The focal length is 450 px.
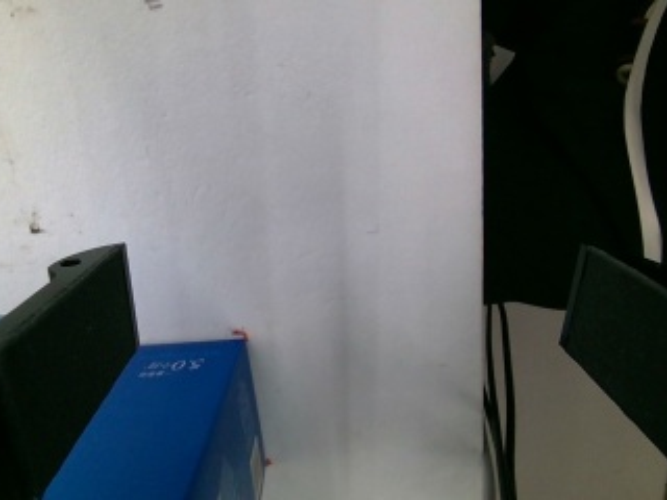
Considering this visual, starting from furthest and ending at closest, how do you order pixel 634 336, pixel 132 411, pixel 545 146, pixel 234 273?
pixel 545 146
pixel 234 273
pixel 132 411
pixel 634 336

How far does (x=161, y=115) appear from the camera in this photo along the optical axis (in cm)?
23.9

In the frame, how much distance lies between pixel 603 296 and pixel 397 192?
170 millimetres

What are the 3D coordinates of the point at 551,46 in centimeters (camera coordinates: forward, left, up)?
(33.2, -15.6, 14.6)

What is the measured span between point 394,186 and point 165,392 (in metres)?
0.162

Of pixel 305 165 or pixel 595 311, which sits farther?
pixel 305 165

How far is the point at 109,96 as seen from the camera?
0.236m

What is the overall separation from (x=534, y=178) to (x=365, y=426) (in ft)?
0.739

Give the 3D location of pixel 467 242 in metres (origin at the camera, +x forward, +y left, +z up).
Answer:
(0.263, -0.076, 0.004)

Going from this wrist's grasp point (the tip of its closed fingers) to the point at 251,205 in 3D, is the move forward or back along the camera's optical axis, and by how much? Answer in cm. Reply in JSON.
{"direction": "forward", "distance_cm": 14.0}

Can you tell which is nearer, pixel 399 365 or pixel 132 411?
pixel 132 411

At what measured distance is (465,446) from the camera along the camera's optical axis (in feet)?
0.993

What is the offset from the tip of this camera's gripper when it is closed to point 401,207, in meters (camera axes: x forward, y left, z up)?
(0.142, -0.034, 0.031)

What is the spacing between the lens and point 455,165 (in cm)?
25.0

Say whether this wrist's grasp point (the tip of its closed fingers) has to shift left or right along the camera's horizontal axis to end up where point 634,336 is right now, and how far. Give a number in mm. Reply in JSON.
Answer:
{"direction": "right", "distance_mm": 50}

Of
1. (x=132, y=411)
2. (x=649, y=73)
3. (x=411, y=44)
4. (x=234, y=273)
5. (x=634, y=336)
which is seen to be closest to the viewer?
(x=634, y=336)

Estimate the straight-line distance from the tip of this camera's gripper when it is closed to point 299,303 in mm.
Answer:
161

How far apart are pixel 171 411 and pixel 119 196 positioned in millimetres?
124

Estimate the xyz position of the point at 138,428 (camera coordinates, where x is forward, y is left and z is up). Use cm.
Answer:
(19.8, 8.8, -8.0)

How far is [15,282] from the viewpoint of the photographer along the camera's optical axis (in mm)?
265

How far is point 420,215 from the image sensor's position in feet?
0.846

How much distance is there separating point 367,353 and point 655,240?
24.0cm

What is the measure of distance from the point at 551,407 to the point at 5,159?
116.7cm

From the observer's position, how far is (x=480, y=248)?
264mm

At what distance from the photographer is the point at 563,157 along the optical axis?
35.0 centimetres

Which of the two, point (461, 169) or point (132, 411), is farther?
point (461, 169)

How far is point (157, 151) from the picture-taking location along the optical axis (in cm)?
24.5
